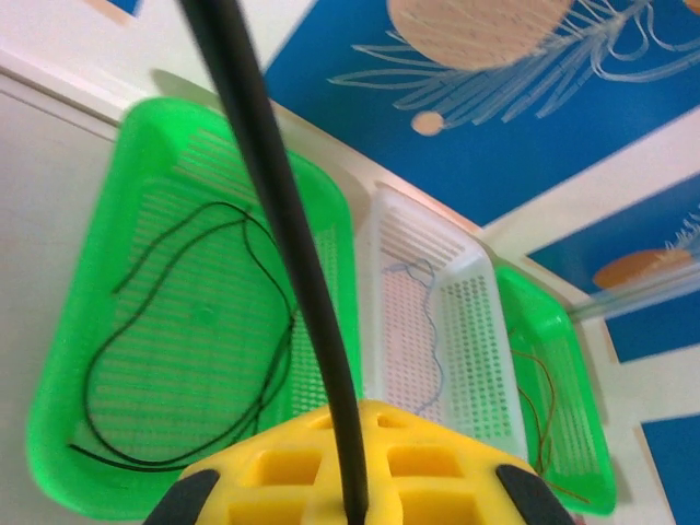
### From the camera's viewpoint, is the spot at pixel [50, 457] closer in than the spot at pixel [666, 403]?
a) Yes
b) No
a

### From the camera's viewpoint, is the spot at pixel [532, 175] closer in than the spot at pixel [189, 461]?
a) Yes
b) No
b

### From the camera's viewpoint, is the spot at pixel [22, 177] closer in than the spot at pixel [394, 147]?
a) Yes
b) No
a

### Report the point-to-point distance between the spot at pixel [50, 457] and the spot at pixel [22, 177].
a) 27.6 cm
b) 15.5 cm
a

### How far away does the spot at pixel [392, 315] sit from the point where this was shot?
a) 32.5 cm
b) 64.6 cm
c) 16.3 cm
b

### What's the 3D distance the spot at pixel [532, 175] to the spot at pixel [666, 403]?
a) 151.4 cm
b) 30.6 cm
c) 52.2 cm
d) 88.9 cm
c

